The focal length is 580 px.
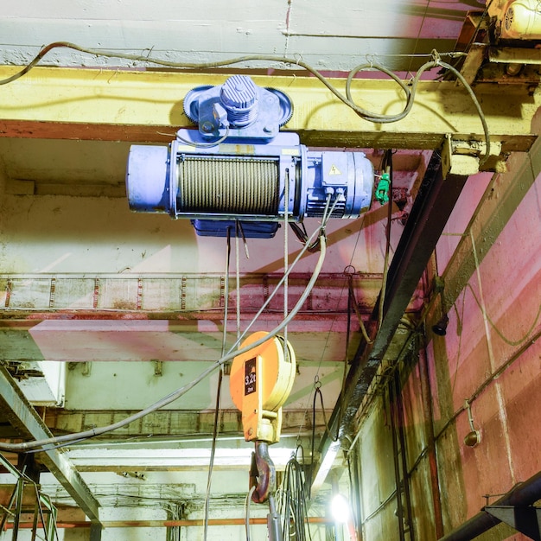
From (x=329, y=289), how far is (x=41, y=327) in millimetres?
2600

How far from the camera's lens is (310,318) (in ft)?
17.0

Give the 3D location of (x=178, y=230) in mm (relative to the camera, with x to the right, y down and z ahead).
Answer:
(-874, -382, 5488)

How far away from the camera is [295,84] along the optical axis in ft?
9.97

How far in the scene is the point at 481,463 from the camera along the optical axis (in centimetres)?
398

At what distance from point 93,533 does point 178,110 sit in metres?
8.72

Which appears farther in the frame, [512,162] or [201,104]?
[512,162]

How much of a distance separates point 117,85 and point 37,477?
5.84 metres

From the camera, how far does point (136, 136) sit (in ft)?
9.98

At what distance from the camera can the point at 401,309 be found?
13.4 ft

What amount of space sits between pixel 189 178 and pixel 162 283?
2.60 meters

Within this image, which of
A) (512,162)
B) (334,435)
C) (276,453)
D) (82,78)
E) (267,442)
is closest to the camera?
(267,442)

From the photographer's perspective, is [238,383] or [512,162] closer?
[238,383]

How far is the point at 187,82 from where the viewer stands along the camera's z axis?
3.04 m

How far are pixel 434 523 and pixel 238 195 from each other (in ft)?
12.1

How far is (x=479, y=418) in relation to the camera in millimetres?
4062

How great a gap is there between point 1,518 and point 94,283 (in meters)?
6.10

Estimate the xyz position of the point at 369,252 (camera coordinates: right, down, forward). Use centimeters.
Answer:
(92, -17, 540)

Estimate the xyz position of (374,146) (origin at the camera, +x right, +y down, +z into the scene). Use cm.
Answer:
(56, -67, 311)

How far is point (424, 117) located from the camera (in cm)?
299

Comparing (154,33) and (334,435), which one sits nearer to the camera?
(154,33)

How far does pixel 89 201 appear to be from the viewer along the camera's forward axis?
5578 millimetres

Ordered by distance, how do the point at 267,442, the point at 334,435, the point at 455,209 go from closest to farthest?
1. the point at 267,442
2. the point at 455,209
3. the point at 334,435
